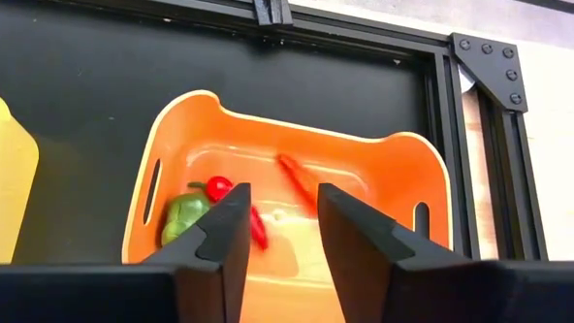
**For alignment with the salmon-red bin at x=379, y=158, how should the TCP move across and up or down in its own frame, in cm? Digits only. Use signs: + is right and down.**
6.1, 2.0

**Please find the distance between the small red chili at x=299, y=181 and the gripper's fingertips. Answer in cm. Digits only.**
9.9

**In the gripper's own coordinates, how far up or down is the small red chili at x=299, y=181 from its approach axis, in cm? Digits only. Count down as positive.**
3.9

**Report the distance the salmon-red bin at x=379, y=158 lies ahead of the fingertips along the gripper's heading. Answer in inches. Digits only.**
3.3

